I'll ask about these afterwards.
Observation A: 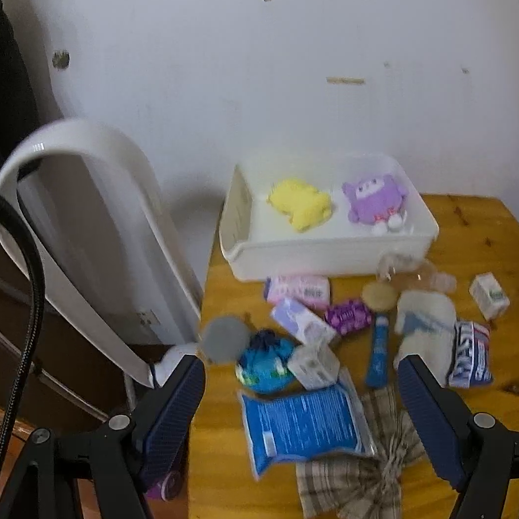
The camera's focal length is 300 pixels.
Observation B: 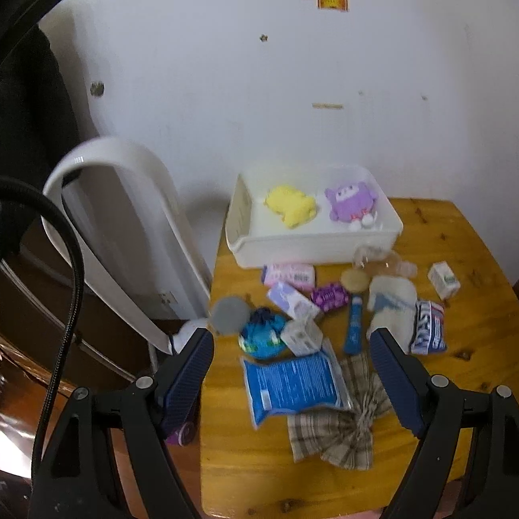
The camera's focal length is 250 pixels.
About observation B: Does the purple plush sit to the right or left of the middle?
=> right
